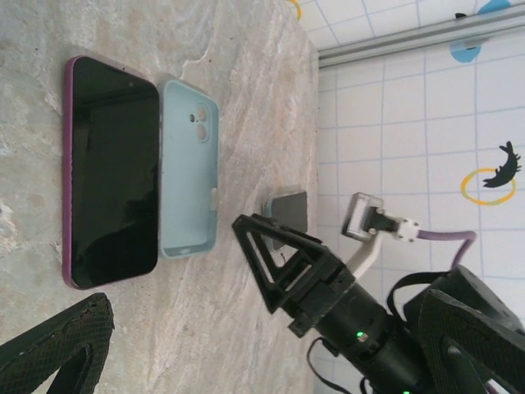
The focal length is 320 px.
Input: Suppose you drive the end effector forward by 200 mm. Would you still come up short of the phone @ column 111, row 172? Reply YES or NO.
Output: NO
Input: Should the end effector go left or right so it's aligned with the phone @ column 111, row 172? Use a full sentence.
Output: To center on the phone @ column 111, row 172, the arm must translate left.
